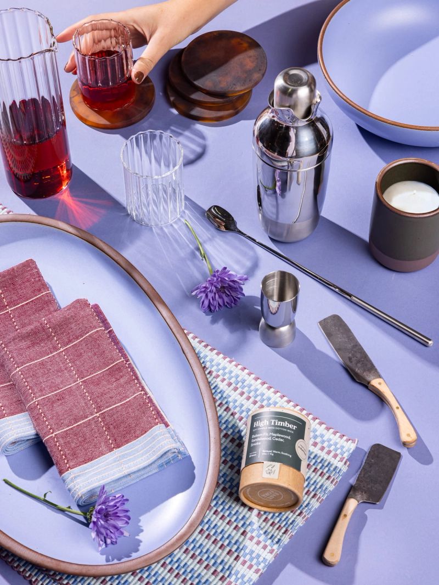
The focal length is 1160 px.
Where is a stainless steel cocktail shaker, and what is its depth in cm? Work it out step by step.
Position in the image: (291, 157)
Endpoints: (288, 240), (295, 67)
Size in pixels = sqrt((295 - 288)^2 + (240 - 67)^2) = 173 px
Real size: about 17.7 cm
Distance = focal length * real size / size in pixels = 1160 * 17.7 / 173 = 118.7 cm
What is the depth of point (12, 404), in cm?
109.4
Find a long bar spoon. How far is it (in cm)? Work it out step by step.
Position in the image: (230, 226)
Endpoints: (208, 211), (432, 344)
Size in pixels = sqrt((432 - 208)^2 + (344 - 211)^2) = 261 px
Real size: about 28.2 cm
Distance = focal length * real size / size in pixels = 1160 * 28.2 / 261 = 125.3 cm
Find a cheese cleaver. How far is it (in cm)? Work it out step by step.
Position in the image: (365, 371)
Endpoints: (326, 317), (415, 442)
Size in pixels = sqrt((415 - 326)^2 + (442 - 317)^2) = 153 px
Real size: about 15.7 cm
Distance = focal length * real size / size in pixels = 1160 * 15.7 / 153 = 119.0 cm
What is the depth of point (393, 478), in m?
1.131
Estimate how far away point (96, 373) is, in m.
1.106
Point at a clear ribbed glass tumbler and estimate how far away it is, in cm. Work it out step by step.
Position in the image: (153, 178)
Endpoints: (150, 130), (157, 224)
Size in pixels = sqrt((157 - 150)^2 + (224 - 130)^2) = 94 px
Real size: about 10.5 cm
Distance = focal length * real size / size in pixels = 1160 * 10.5 / 94 = 129.6 cm
